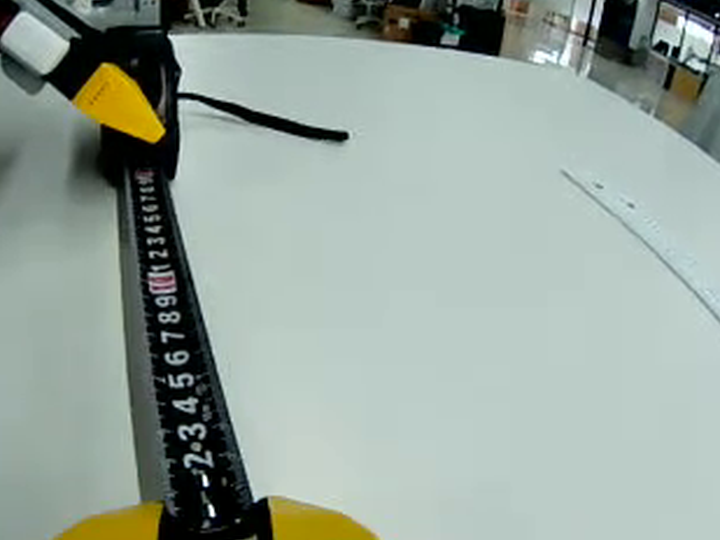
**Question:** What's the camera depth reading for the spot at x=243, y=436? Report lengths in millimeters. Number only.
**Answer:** 154

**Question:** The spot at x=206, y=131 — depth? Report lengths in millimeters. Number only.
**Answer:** 336

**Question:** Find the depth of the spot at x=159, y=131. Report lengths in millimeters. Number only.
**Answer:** 233

